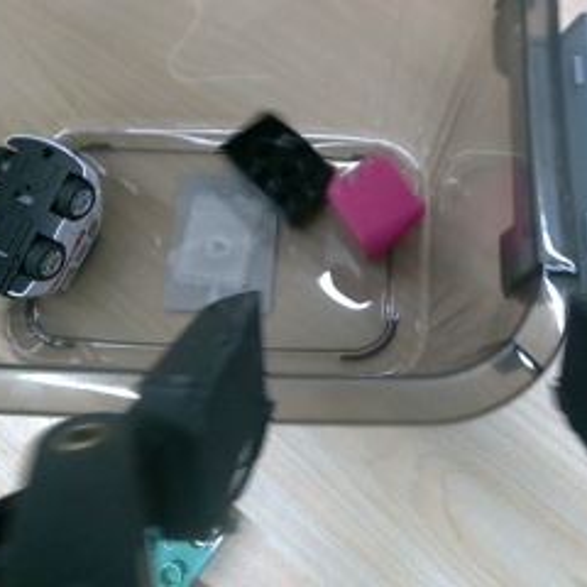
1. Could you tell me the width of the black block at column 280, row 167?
~3.1 centimeters
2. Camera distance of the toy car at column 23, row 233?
~21.4 centimeters
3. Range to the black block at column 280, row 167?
~24.1 centimeters
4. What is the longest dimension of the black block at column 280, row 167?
~5.0 centimeters
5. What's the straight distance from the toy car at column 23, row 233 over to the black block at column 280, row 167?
~10.9 centimeters
